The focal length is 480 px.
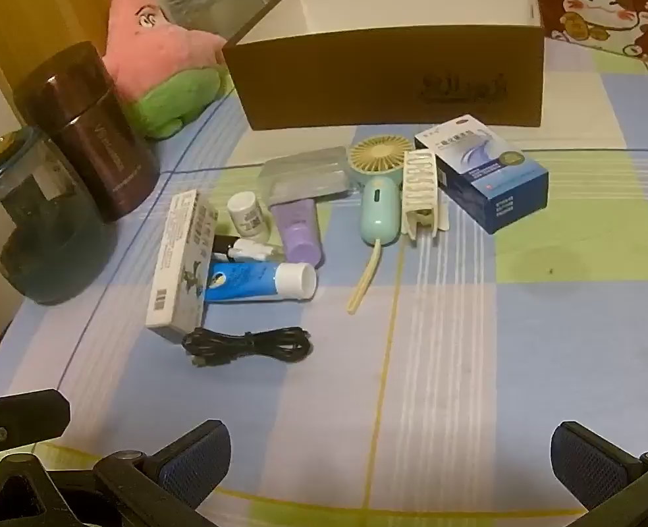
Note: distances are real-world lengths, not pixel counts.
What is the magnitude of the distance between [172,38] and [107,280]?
1.056ft

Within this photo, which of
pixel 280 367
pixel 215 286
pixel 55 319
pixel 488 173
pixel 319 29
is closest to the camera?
pixel 280 367

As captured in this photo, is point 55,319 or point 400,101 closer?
point 55,319

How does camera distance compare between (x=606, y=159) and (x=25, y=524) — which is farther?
(x=606, y=159)

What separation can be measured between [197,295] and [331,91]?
26.7cm

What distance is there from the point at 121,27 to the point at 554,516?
706 mm

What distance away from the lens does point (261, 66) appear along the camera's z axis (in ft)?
1.679

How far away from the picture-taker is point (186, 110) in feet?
2.068

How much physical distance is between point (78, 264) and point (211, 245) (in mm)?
151

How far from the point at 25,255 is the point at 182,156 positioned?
9.67 inches

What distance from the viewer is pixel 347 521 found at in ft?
0.858

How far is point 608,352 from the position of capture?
28.9 cm

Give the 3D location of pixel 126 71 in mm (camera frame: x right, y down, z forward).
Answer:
(-254, -244, 557)

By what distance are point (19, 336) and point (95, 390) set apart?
0.156 m

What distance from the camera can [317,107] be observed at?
21.20 inches

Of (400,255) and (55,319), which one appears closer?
(400,255)

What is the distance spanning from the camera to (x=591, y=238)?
35.9 centimetres

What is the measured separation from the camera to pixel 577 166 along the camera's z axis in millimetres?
420

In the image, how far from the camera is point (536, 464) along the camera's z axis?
9.98 inches

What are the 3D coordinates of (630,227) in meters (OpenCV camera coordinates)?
(0.255, -0.035, 0.356)

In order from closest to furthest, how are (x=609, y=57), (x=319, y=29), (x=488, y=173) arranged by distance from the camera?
(x=488, y=173)
(x=609, y=57)
(x=319, y=29)

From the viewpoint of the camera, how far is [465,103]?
478 millimetres

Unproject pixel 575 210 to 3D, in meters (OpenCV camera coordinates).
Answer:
(0.215, -0.050, 0.384)
